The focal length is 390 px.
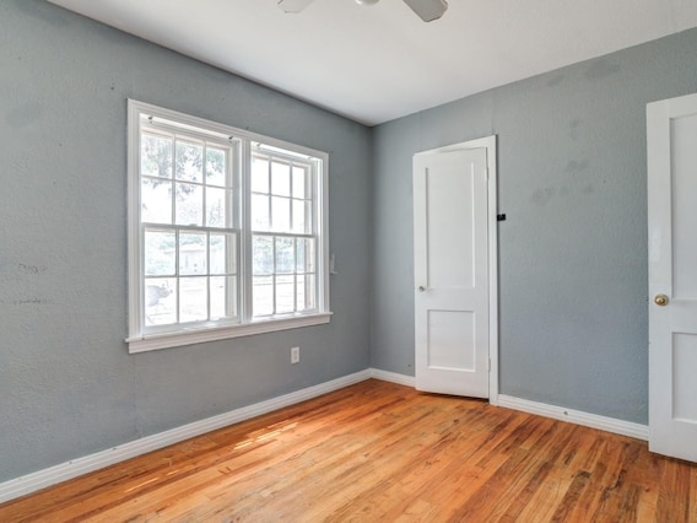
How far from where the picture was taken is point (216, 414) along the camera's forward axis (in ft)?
9.44

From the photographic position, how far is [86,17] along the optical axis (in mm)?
2338

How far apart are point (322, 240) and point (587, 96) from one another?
2.41m

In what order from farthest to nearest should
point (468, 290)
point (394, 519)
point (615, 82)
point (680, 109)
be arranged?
1. point (468, 290)
2. point (615, 82)
3. point (680, 109)
4. point (394, 519)

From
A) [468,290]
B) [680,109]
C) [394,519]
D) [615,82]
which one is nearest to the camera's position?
[394,519]

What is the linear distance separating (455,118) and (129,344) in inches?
123

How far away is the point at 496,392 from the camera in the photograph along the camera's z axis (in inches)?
127

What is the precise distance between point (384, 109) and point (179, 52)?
181 cm

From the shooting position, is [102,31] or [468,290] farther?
[468,290]

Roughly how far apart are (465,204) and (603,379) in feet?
5.59

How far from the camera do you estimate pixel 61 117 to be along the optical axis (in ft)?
7.42

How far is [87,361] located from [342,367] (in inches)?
85.0

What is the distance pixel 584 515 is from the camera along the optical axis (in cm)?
180

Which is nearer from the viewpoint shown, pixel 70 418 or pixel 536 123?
pixel 70 418

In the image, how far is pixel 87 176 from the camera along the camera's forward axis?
2.35 metres

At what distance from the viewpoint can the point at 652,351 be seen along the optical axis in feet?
7.66

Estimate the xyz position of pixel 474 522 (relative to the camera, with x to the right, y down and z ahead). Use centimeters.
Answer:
(59, 121, 178)

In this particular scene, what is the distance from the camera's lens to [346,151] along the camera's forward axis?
391cm

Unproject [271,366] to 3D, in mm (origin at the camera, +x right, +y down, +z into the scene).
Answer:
(-629, 868, 3232)

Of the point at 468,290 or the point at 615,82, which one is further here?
the point at 468,290

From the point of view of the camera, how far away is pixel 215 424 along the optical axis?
285 cm

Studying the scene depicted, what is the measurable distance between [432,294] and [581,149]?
1.66 m

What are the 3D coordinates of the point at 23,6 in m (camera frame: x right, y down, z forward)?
(-1.74, -1.37, 2.15)
